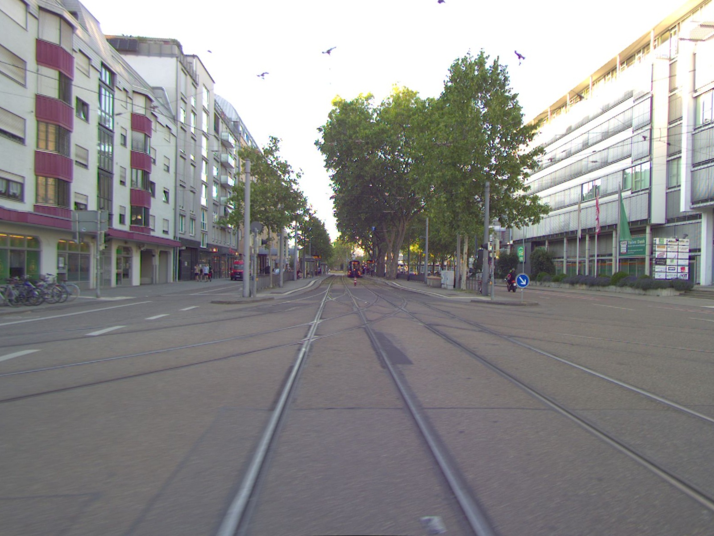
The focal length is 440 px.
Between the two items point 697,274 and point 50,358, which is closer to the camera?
point 50,358

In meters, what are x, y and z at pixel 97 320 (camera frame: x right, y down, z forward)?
(-7.19, 1.38, 12.26)

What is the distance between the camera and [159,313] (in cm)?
1418

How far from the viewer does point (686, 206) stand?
39125mm

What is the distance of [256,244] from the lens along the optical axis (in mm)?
22839

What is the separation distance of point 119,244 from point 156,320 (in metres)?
24.0

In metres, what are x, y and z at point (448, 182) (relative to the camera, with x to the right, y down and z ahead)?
(6.13, -5.47, 29.26)

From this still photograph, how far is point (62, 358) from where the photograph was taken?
7.27 m

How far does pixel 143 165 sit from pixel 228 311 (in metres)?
25.0

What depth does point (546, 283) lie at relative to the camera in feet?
162

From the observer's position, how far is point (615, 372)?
6.86 meters

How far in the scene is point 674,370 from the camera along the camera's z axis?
7054 mm

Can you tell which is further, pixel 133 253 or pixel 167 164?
pixel 167 164

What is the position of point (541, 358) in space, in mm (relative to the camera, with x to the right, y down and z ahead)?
(3311, 1559, 7793)

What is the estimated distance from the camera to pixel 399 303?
1970 centimetres

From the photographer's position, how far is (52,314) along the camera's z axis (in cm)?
1351

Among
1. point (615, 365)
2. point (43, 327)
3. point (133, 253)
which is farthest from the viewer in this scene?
point (133, 253)

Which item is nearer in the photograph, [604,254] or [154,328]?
[154,328]

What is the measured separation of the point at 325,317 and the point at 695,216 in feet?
140

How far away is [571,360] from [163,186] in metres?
40.4

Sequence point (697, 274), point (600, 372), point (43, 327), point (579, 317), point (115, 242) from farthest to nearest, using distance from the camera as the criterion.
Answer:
1. point (697, 274)
2. point (115, 242)
3. point (579, 317)
4. point (43, 327)
5. point (600, 372)

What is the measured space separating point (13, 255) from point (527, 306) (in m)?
25.3

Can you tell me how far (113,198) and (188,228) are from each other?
53.0ft
